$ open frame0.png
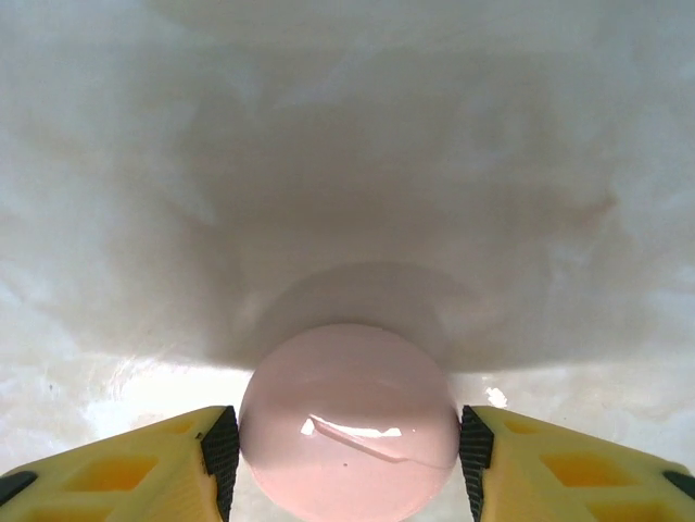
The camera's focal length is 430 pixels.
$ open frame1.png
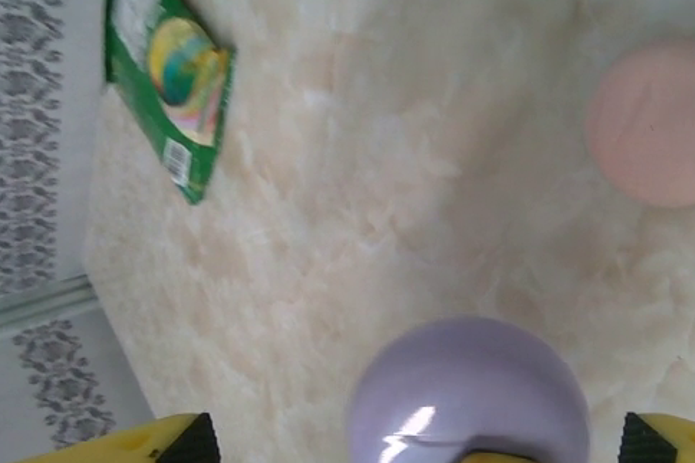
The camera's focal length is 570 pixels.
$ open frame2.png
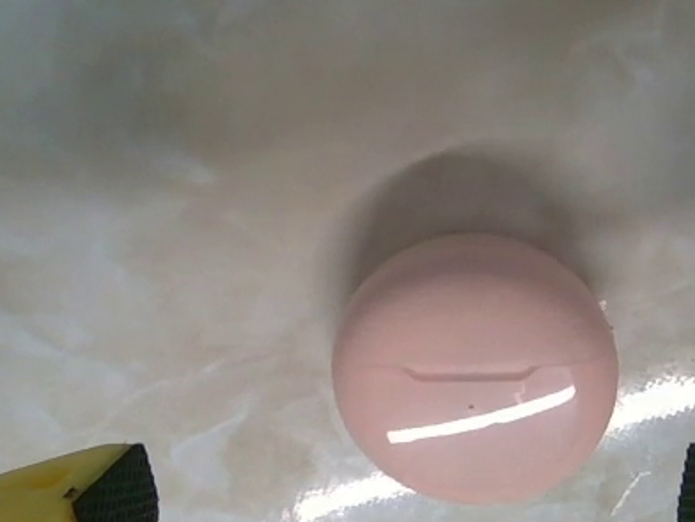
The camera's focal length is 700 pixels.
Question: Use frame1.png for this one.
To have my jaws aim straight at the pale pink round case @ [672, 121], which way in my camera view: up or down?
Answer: up

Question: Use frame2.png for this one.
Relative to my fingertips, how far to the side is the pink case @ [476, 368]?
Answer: 0.9 centimeters right

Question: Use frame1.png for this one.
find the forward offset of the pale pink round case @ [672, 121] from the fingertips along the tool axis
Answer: 8.5 centimeters

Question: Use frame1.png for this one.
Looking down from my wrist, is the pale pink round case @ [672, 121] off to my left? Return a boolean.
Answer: false

